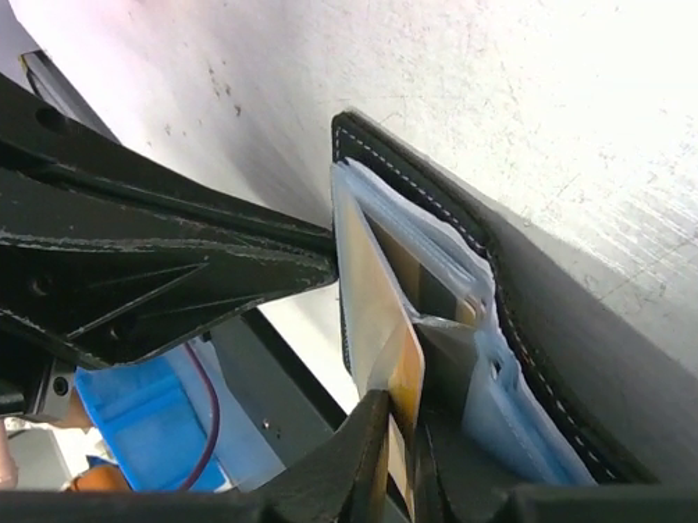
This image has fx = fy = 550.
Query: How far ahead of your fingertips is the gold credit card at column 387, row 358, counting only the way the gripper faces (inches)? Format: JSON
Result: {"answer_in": 0.3}
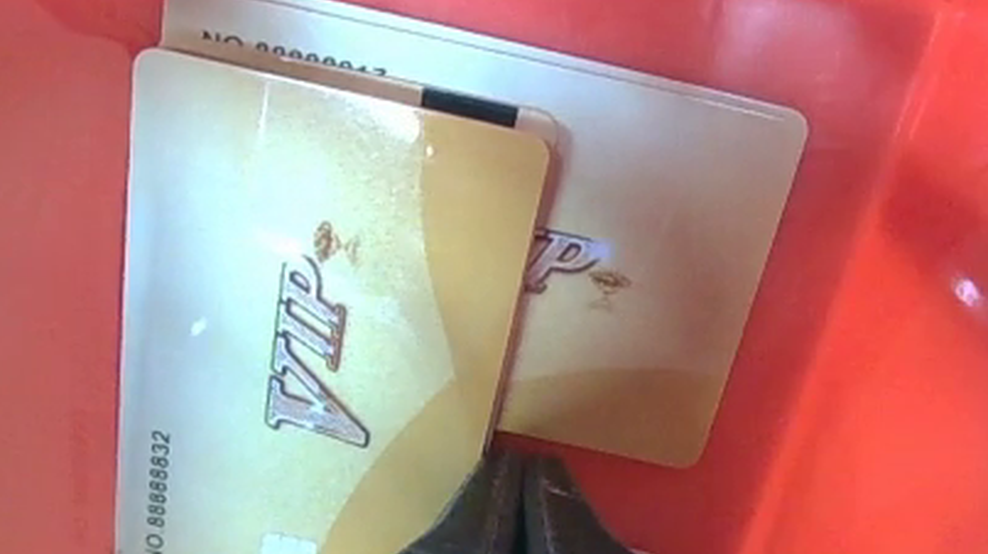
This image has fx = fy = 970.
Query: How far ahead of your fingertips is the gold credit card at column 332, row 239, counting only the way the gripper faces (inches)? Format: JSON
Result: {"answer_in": 0.8}
